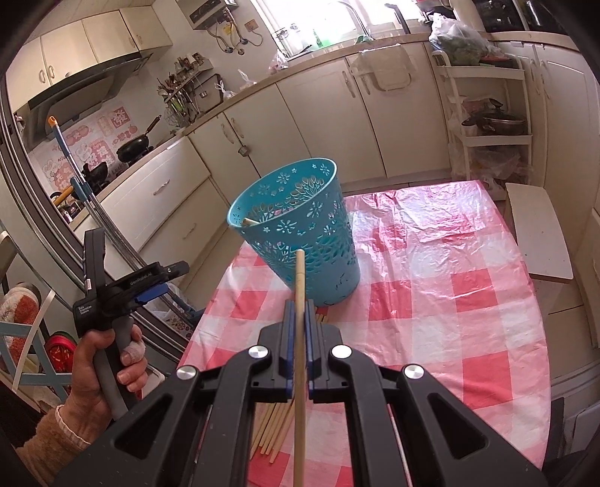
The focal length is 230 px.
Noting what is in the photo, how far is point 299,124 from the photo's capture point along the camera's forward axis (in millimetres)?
1051

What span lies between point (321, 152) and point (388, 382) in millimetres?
1213

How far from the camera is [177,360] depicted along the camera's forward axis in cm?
51.6

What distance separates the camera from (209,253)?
1466 millimetres

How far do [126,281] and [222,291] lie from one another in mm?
222

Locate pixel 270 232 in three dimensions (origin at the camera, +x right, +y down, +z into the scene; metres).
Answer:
(-0.027, -0.017, 0.205)

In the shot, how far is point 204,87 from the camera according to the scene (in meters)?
1.343

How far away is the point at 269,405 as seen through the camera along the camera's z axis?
0.715 feet

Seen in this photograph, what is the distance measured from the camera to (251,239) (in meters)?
0.223

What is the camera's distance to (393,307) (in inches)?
9.93

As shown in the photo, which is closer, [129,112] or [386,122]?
[386,122]

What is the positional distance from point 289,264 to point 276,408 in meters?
0.165

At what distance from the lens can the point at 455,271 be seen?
24.4cm

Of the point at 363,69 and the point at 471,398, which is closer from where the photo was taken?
the point at 471,398

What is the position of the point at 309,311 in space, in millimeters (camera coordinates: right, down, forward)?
(5, 29, 108)

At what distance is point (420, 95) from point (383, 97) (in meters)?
0.176

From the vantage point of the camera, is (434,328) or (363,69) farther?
(363,69)

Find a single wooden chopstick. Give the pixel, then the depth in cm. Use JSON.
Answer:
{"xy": [300, 284], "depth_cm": 12.3}

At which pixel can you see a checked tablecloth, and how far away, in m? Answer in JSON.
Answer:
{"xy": [449, 300], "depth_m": 0.223}

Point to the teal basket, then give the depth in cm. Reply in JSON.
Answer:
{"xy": [300, 231], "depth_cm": 21.1}
